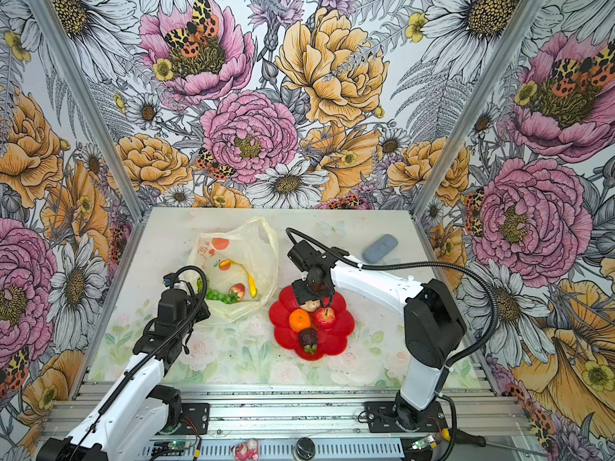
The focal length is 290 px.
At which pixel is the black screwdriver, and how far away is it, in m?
(470, 438), 0.707 m
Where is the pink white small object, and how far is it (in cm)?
(249, 450), 68.6 cm
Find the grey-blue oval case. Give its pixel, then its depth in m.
(375, 252), 1.069 m
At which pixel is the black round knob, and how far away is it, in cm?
(305, 448), 62.8 cm
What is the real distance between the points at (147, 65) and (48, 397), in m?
0.942
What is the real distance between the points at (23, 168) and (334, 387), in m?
0.962
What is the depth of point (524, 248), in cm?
76.6
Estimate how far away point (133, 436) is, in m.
0.535
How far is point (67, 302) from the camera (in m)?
0.830
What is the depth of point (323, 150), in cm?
106.2
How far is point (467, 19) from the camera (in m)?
0.766
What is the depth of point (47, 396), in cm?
75.3
